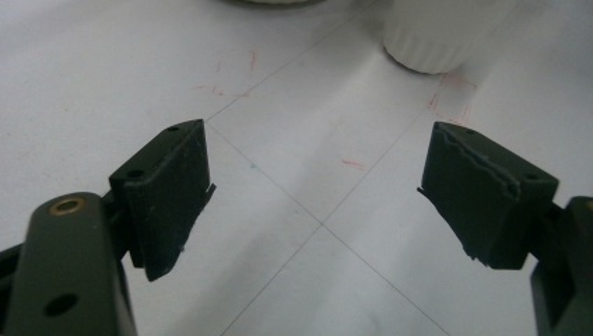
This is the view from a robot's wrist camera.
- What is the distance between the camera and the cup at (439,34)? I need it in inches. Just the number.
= 7.3
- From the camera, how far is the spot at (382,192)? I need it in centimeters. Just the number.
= 17.0
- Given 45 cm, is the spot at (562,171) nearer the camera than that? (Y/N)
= Y
